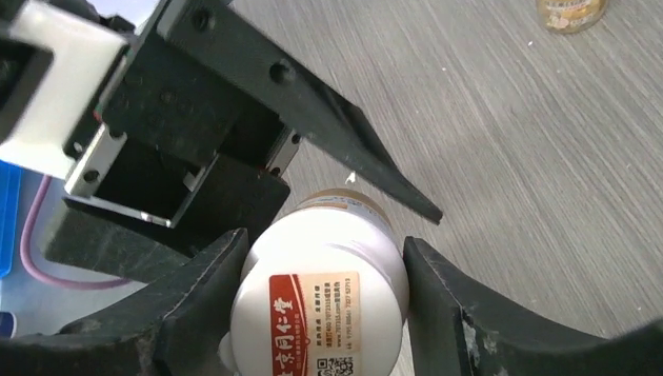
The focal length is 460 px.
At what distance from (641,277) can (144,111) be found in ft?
1.01

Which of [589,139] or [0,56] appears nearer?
[0,56]

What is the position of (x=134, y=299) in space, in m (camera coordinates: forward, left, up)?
(0.090, 0.039, -0.022)

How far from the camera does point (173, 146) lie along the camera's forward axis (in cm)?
17.9

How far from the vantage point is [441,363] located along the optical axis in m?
0.10

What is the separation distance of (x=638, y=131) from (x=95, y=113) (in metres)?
0.34

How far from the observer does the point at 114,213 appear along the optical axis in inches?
6.85

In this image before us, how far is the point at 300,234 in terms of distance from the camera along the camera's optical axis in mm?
118

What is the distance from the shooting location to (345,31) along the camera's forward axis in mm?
484

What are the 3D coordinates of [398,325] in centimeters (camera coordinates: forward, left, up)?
(10.5, -1.6, -3.2)

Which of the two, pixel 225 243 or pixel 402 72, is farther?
pixel 402 72

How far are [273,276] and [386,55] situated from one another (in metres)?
0.38

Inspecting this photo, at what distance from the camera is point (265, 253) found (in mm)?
116

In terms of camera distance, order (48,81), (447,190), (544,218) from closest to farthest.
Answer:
(48,81), (544,218), (447,190)

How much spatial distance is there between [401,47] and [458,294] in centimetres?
38.5

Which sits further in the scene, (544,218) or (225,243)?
(544,218)

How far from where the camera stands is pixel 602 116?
0.33m

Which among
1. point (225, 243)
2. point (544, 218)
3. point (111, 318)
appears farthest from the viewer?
point (544, 218)

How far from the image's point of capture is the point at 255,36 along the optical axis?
0.16 metres

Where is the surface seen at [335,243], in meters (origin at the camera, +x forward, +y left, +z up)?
(0.114, -0.001, -0.014)

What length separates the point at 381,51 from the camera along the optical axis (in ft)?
1.49

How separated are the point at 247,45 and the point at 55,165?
0.283 ft

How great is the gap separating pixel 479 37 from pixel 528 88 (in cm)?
7.1
